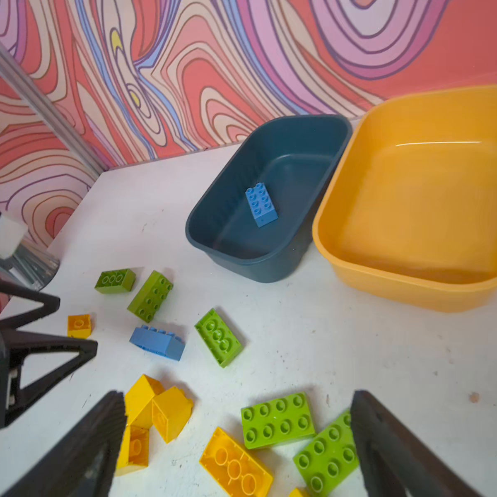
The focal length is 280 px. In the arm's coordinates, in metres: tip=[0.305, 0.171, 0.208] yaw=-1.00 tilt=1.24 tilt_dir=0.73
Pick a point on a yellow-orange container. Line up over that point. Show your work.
Yellow-orange container: pixel (425, 223)
Where the gripper would land: (326, 467)
Error right in the image ≈ 0.153 m
Error up in the image ≈ 0.196 m
Image right, in the arm's axes = (cos(yaw), sin(yaw)) = (cos(-1.00), sin(-1.00)) = (0.540, -0.841)
Image up, in the arm's axes = (-sin(yaw), cos(yaw)) = (0.841, 0.540)
Move = error right * image right + error up * image up = 0.153 * (0.540, -0.841) + 0.196 * (0.841, 0.540) = (0.247, -0.023) m
Target = tip + move = (0.305, 0.171) + (0.247, -0.023) = (0.552, 0.148) m
Length of the move = sqrt(0.247^2 + (-0.023)^2) = 0.248 m
Already lined up (within 0.02 m)? 0.248 >= 0.02, so no
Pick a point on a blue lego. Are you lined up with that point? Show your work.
Blue lego: pixel (262, 206)
Where the gripper would land: (326, 467)
Error right in the image ≈ -0.022 m
Error up in the image ≈ 0.288 m
Image right, in the arm's axes = (cos(yaw), sin(yaw)) = (cos(-1.00), sin(-1.00)) = (0.540, -0.841)
Image up, in the arm's axes = (-sin(yaw), cos(yaw)) = (0.841, 0.540)
Move = error right * image right + error up * image up = -0.022 * (0.540, -0.841) + 0.288 * (0.841, 0.540) = (0.230, 0.174) m
Target = tip + move = (0.305, 0.171) + (0.230, 0.174) = (0.535, 0.345) m
Length of the move = sqrt(0.230^2 + 0.174^2) = 0.288 m
Lined up (within 0.02 m)? 0.288 >= 0.02, so no
